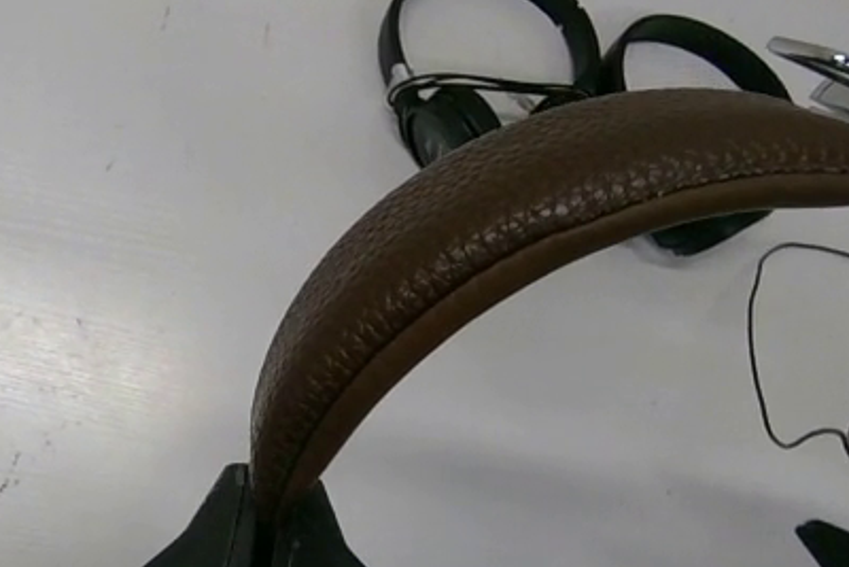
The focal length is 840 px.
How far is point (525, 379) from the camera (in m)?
0.55
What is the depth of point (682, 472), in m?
0.57
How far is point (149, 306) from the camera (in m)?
0.51
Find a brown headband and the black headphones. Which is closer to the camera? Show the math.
Brown headband: at (576, 179), depth ≈ 9.5 cm
Black headphones: at (440, 109), depth ≈ 49.3 cm
Compare the depths: 9.5 < 49.3
Closer: brown headband
